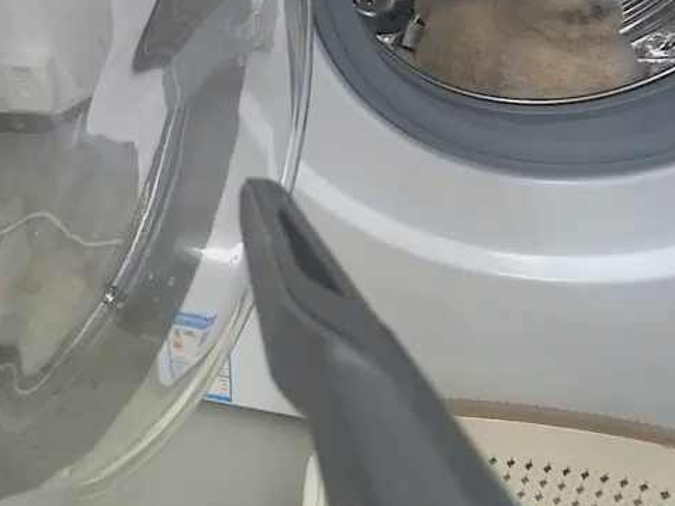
Judge whether the spot at pixel x=522, y=346 lies more than 1000 mm away from the camera. Reply YES or NO. -> NO
Distance of the spot at pixel x=535, y=224 from the lens? Answer in a sentence. -> The estimated depth of the spot at pixel x=535, y=224 from the camera is 573 mm.
The spot at pixel x=637, y=416 is less than 400 mm from camera, true? Reply YES or NO. -> NO
Kindly provide the distance between the spot at pixel x=657, y=297 and the spot at pixel x=637, y=416. Answer in a sentence. -> The 3D distance between the spot at pixel x=657, y=297 and the spot at pixel x=637, y=416 comes to 127 mm.
Distance of the spot at pixel x=478, y=391 from the lens? Answer in a sentence. -> The distance from the camera to the spot at pixel x=478, y=391 is 663 mm.
Could you estimate how far the spot at pixel x=619, y=110 is from the camera? Answer in a sentence. -> Seen from the camera, the spot at pixel x=619, y=110 lies at a depth of 561 mm.
What is the true 3D distance from the spot at pixel x=478, y=391 to the spot at pixel x=619, y=110? Answer in a sentence. -> Taking depth into account, the spot at pixel x=478, y=391 and the spot at pixel x=619, y=110 are 256 mm apart.
how far away is the spot at pixel x=505, y=221 from the camera in this shot
Answer in a sentence. -> From where the picture was taken, the spot at pixel x=505, y=221 is about 574 mm away.
